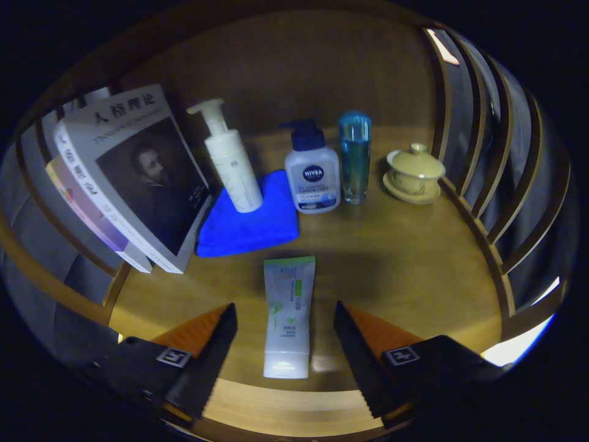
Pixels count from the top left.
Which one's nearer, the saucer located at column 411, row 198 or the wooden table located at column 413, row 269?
The wooden table is in front.
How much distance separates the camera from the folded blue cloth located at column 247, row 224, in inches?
I'd estimate 9.7 in.
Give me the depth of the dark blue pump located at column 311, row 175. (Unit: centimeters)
Somewhere near 21.6 cm.
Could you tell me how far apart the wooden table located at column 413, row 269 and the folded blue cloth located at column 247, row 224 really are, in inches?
8.1 in
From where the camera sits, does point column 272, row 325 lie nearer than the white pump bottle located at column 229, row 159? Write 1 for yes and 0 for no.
1
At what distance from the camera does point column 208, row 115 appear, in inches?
Roughly 7.3 in from the viewpoint.
